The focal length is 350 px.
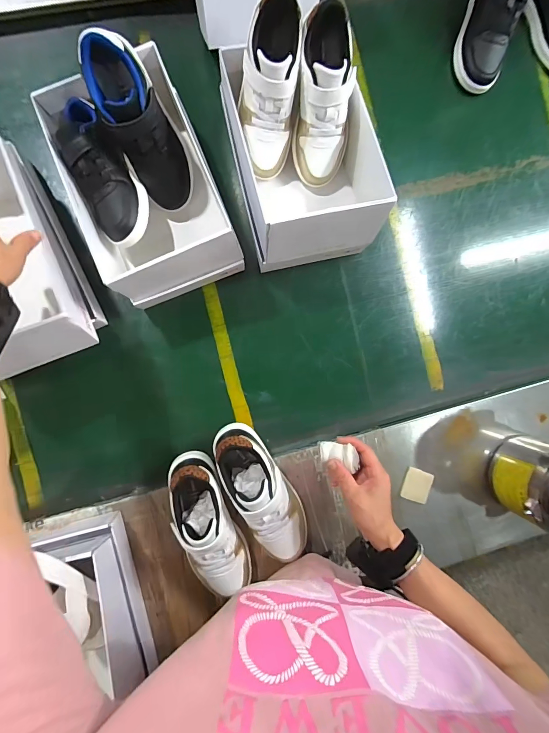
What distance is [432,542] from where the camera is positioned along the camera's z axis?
0.594m

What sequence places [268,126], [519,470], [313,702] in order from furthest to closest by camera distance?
[519,470], [268,126], [313,702]

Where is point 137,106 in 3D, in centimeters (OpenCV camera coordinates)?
(-16.7, -31.6, 42.5)

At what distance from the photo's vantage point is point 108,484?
22.55 inches

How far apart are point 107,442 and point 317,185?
54.6 centimetres

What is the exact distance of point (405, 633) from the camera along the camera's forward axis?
0.302 metres

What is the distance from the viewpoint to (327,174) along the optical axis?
22.00 inches

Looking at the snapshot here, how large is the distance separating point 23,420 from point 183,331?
0.949ft

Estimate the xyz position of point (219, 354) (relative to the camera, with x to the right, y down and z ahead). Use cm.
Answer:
(-9.3, -2.0, 59.4)

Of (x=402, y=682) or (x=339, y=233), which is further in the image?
(x=339, y=233)

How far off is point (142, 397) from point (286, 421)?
0.813 feet

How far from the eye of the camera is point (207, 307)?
0.593 meters

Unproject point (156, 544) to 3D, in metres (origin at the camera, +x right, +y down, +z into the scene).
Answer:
(-0.189, 0.283, 0.556)

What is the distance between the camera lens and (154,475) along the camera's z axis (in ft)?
1.916

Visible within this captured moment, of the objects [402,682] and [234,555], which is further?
[234,555]

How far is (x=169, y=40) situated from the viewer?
60.6 cm

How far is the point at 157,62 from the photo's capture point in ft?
1.574

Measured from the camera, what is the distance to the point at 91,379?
569 mm

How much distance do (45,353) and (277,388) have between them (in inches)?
13.94

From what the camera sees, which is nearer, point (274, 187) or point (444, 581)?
point (444, 581)

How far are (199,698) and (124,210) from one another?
0.520m

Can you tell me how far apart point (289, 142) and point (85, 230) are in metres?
0.333

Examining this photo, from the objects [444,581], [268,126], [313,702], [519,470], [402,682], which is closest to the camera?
[313,702]
